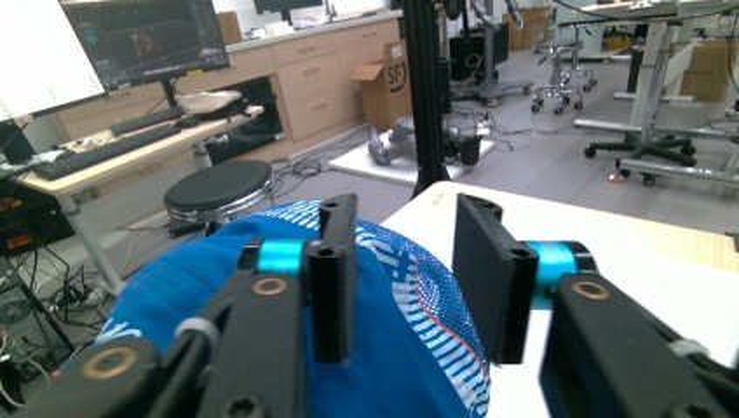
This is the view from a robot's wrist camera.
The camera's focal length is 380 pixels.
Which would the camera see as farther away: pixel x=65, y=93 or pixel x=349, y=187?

pixel x=349, y=187

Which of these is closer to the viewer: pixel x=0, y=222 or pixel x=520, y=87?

pixel x=0, y=222

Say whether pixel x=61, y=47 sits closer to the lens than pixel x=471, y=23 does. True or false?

true

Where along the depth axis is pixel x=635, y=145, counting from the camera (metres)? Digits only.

1.94

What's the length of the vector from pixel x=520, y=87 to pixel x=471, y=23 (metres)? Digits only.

0.78

